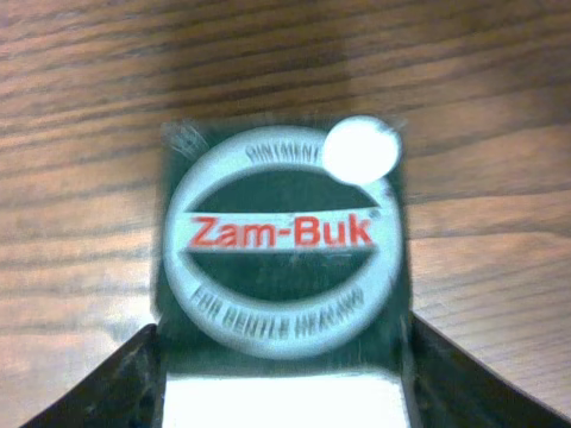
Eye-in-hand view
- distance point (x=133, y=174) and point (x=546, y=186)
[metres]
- 0.156 metres
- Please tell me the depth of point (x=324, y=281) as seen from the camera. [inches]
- 3.4 inches
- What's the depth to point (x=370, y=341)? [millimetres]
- 83 millimetres
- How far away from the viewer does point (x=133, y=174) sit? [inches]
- 5.5 inches
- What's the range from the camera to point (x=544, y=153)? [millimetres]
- 148 millimetres
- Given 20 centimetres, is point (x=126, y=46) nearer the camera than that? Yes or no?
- yes
